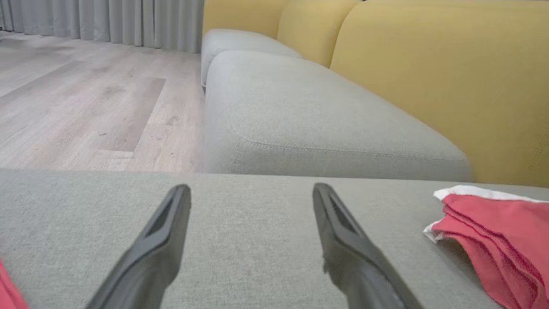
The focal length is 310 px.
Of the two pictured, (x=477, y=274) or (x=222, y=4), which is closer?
(x=477, y=274)

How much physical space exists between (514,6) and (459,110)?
0.26 metres

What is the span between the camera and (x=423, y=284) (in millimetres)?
232

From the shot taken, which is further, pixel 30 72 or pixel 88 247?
pixel 30 72

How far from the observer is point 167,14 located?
10.320 feet

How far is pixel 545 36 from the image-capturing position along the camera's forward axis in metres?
0.64

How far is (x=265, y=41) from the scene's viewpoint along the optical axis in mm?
2103

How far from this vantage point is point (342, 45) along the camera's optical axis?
1499 millimetres

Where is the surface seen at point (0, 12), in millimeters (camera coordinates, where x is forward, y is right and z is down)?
(2760, -2660, -1392)

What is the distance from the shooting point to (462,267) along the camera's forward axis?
0.846ft

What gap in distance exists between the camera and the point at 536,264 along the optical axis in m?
0.22

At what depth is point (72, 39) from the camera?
296.7cm

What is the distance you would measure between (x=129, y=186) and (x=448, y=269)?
29.5 cm

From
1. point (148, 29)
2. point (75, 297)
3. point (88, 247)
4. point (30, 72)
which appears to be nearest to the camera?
point (75, 297)

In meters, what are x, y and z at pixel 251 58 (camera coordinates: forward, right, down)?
(1.266, -0.093, -0.390)

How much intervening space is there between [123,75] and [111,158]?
4.050ft

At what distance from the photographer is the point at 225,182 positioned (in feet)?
1.11

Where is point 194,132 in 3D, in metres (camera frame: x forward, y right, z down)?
(1.379, -0.365, -0.099)

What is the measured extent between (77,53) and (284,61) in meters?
2.08

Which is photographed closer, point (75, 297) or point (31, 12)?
point (75, 297)

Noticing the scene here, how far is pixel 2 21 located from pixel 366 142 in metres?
3.81

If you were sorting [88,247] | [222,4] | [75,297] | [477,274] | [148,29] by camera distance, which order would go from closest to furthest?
[75,297]
[88,247]
[477,274]
[222,4]
[148,29]

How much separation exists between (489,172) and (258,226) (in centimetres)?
66.1
